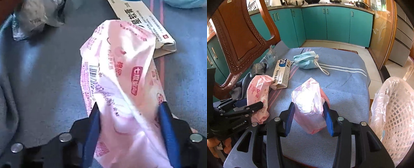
Does the camera see the pink printed wrapper at column 126, row 85 at a greater distance than the toothpaste box at column 139, row 15? Write 1 for yes and 0 for no.
=> 0
What depth would a depth sensor at the camera report for the surface at column 188, row 125 in centimetres?
=> 8.6 cm.
Say whether the surface at column 131, row 154 sits closer to the lens than the surface at column 9, row 75 does. Write 1 for yes and 0 for no.
=> 1
